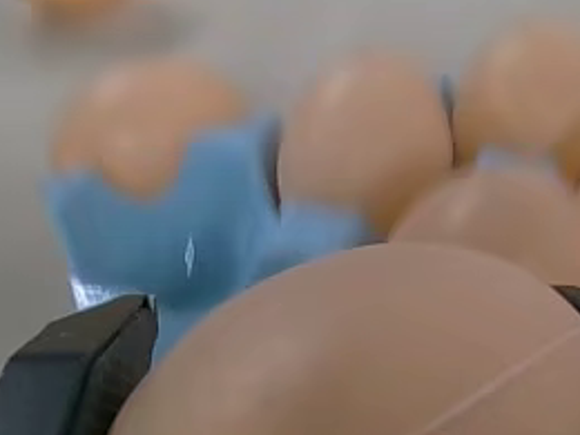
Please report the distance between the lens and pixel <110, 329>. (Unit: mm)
Roughly 84 mm
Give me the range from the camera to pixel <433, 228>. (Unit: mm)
Roughly 171 mm
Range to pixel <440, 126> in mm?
Roughly 211 mm
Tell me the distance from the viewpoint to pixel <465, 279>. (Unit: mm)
Roughly 77 mm
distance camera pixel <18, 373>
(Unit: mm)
Roughly 75 mm
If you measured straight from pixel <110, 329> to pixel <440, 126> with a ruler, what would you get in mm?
Roughly 142 mm
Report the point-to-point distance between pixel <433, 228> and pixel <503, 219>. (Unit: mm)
Roughly 13 mm
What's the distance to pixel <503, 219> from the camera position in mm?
Roughly 168 mm
